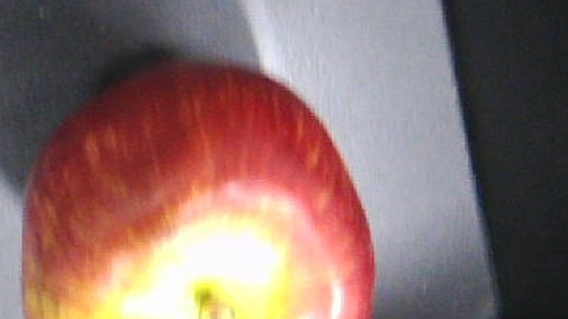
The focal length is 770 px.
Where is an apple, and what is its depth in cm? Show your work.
Position in the image: (199, 260)
Edge pixels: (24, 242), (374, 266)
Size in pixels = √((374 - 24)² + (266 - 242)²) = 351 px
Real size ≈ 6.5 cm
Distance = focal length × real size / size in pixels = 770 × 6.5 / 351 = 14.3 cm
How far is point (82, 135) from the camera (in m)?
0.143
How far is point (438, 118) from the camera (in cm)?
21.4
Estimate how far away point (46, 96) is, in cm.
19.3
